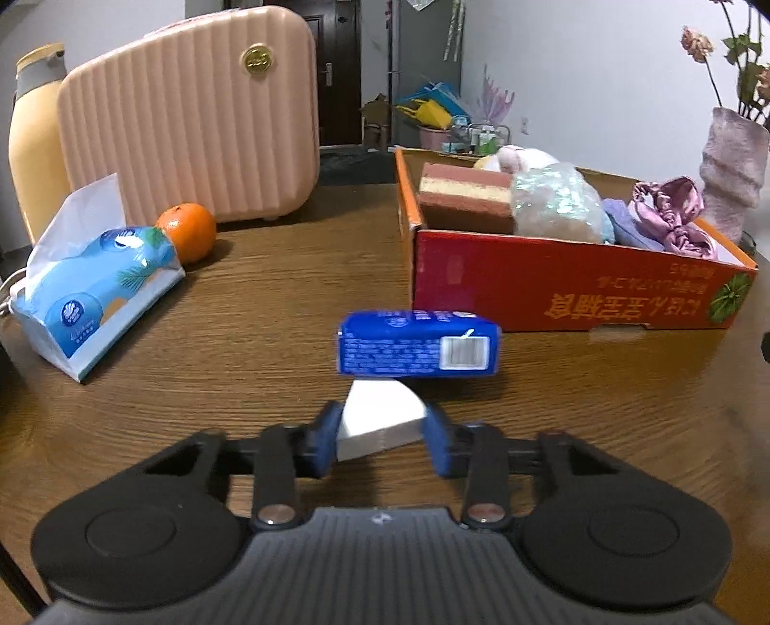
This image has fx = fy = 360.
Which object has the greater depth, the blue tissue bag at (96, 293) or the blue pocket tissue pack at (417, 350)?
The blue tissue bag.

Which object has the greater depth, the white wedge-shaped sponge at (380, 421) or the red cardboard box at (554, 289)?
The red cardboard box.

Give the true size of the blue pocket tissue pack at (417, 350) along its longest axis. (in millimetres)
76 mm.

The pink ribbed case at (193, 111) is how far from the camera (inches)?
10.7 in.

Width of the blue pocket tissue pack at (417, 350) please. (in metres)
0.033 m.

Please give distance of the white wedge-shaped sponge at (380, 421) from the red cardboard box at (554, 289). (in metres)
0.138 m.

